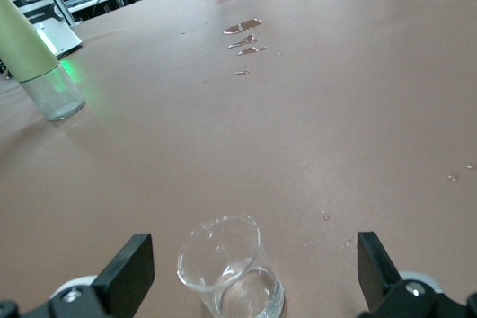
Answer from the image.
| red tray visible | no |
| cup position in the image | 230,269 |
